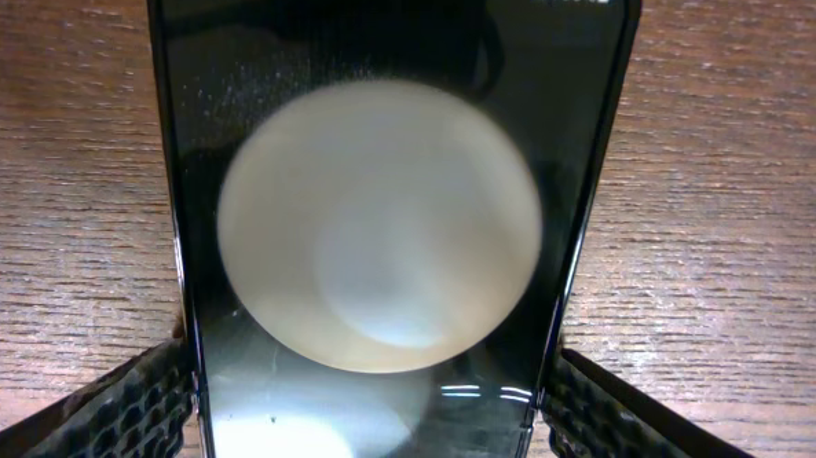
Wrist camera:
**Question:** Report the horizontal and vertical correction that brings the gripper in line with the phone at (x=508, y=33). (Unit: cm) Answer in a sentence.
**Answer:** The in-plane displacement between the gripper axis and the phone amounts to 2.1 centimetres right and 6.7 centimetres up.

